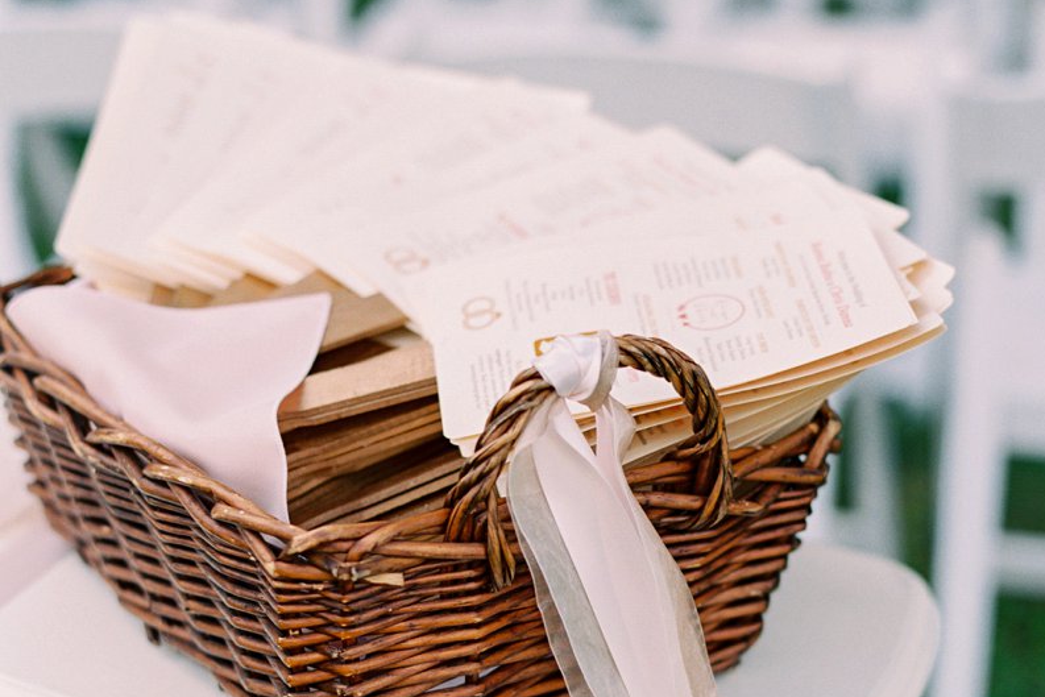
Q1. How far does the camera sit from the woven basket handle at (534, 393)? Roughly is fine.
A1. Approximately 110 cm.

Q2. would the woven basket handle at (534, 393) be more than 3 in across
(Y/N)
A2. Y.

